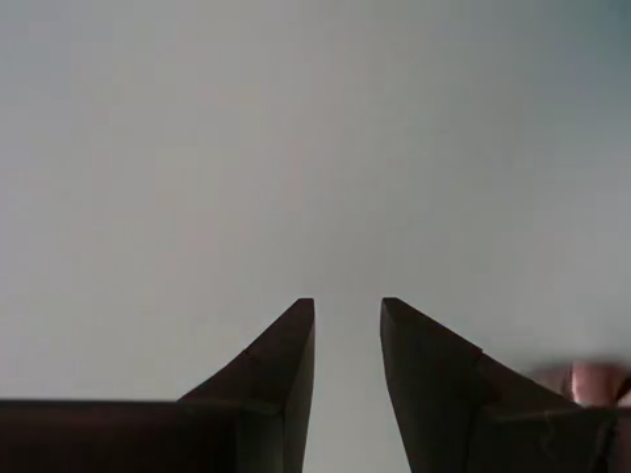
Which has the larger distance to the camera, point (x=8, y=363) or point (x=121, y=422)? point (x=8, y=363)
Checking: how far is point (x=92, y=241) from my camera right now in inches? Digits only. 7.4
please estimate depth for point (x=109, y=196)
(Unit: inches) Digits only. 7.4
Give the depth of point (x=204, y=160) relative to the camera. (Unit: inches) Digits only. 7.3
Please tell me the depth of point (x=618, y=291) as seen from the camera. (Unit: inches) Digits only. 7.0
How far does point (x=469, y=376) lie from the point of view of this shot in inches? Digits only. 2.6
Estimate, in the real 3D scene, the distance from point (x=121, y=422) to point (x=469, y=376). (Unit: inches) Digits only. 2.0
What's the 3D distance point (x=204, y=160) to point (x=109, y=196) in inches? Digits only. 1.8
